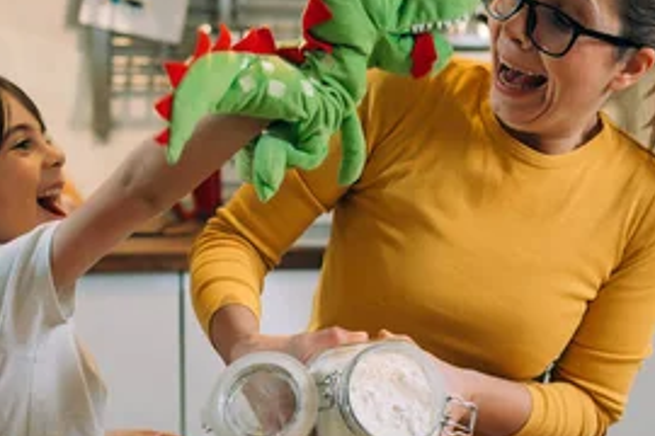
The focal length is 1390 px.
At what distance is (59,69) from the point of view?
9.58 feet

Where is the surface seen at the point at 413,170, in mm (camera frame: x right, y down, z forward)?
(94, -51, 1508)

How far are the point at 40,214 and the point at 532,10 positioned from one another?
1.80 ft

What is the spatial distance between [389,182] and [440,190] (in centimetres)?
6

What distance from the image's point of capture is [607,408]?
1.54 meters

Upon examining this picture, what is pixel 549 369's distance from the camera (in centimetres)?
162

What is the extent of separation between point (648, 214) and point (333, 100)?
1.89 ft

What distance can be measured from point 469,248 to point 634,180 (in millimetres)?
214

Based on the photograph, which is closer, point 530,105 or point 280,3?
point 530,105

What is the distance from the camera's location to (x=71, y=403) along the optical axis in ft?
4.47

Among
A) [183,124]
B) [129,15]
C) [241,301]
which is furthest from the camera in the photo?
[129,15]

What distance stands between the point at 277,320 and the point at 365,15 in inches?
50.6

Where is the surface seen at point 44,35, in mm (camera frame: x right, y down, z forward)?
(-574, -373, 2908)

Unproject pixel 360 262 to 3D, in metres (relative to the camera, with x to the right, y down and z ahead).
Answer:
(0.04, 0.05, 1.51)

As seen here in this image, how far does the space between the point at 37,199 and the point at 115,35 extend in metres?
1.49

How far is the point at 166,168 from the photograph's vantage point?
111 cm

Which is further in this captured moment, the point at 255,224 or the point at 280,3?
the point at 280,3

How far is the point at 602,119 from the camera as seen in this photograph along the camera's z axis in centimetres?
159

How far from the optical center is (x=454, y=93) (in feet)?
5.10

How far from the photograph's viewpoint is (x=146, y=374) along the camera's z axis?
235 centimetres

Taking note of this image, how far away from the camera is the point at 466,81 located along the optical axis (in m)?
1.57

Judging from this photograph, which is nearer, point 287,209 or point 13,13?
point 287,209

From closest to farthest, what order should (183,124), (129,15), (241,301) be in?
1. (183,124)
2. (241,301)
3. (129,15)
